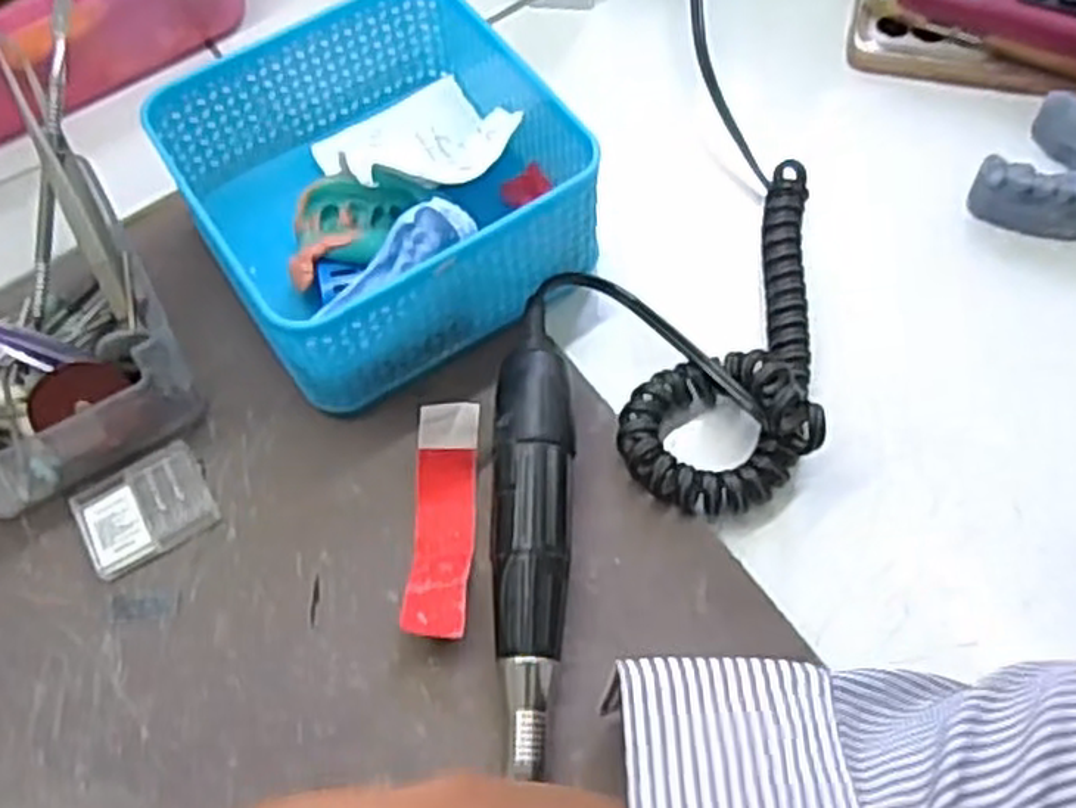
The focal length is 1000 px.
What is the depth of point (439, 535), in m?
0.326
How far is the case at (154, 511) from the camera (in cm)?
35.3
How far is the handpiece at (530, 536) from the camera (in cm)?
33.3
